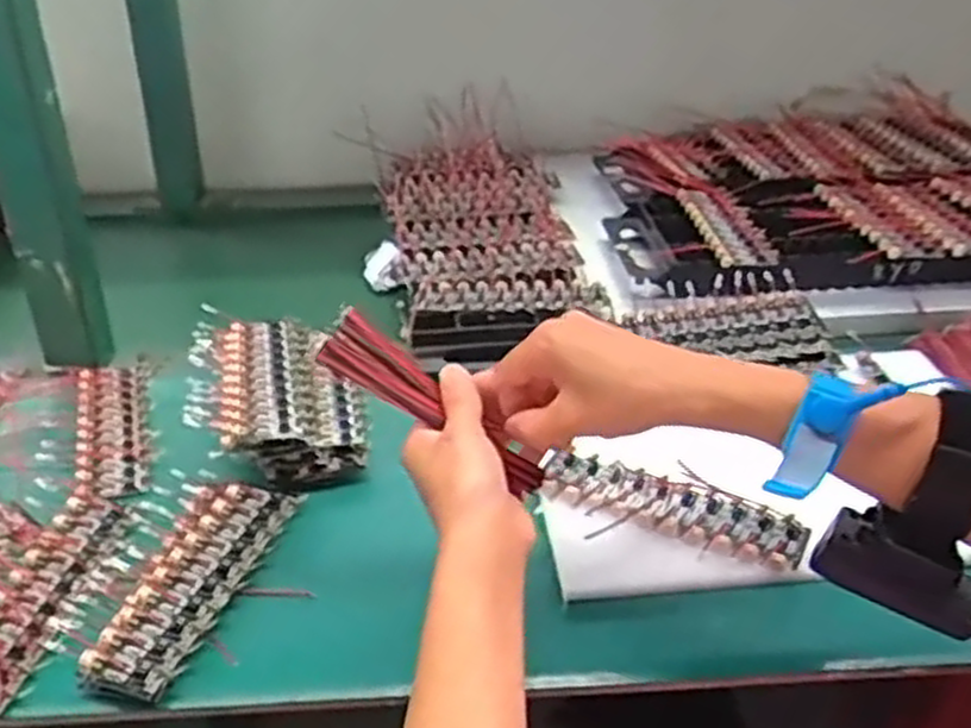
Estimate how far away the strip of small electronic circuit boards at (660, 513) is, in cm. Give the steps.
Edge pixels: (539, 487), (809, 532)
Real span ≈ 16.6 cm
Span in the image = √((809 - 539)² + (532 - 487)²) = 274 px
Focal length ≈ 940 px
Distance from the camera = focal length × real span / span in the image = 940 × 16.6 / 274 = 56.9 cm
